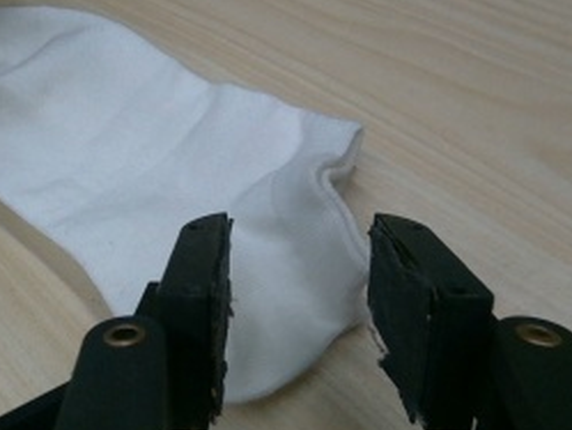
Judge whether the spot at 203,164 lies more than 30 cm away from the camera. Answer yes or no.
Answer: No.
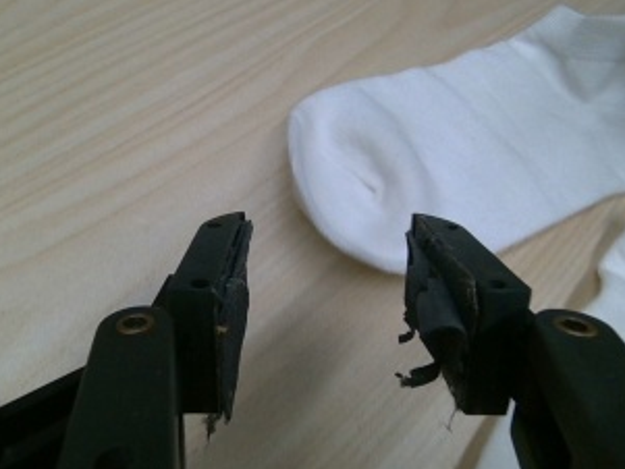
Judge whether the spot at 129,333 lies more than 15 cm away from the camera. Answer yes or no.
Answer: No.
